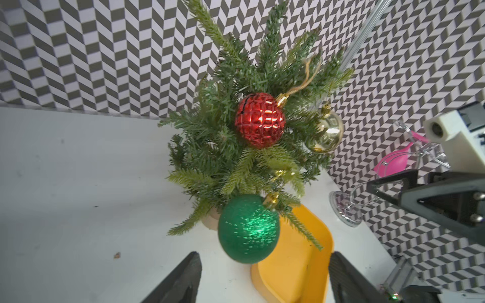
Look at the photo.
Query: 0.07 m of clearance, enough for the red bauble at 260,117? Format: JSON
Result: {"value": true}
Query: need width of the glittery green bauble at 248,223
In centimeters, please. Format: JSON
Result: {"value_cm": 5.7}
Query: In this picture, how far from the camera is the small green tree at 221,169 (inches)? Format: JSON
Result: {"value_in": 9.0}
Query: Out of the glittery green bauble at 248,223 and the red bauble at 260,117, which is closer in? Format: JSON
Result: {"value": "glittery green bauble"}
